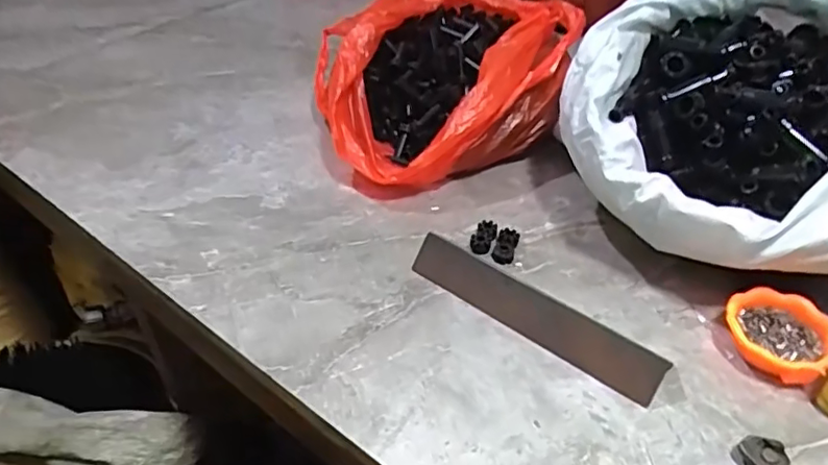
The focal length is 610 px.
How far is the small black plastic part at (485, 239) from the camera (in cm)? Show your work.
Opposite edges: (491, 220), (474, 253)
True size ≈ 3.3 cm
Size in the image = √((491 − 474)² + (253 − 220)²) = 37 px
Distance from the camera = focal length × true size / size in the image = 610 × 3.3 / 37 = 54.4 cm
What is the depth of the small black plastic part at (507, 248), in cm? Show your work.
Opposite edges: (510, 229), (500, 264)
True size ≈ 3.3 cm
Size in the image = √((510 − 500)² + (264 − 229)²) = 36 px
Distance from the camera = focal length × true size / size in the image = 610 × 3.3 / 36 = 55.9 cm
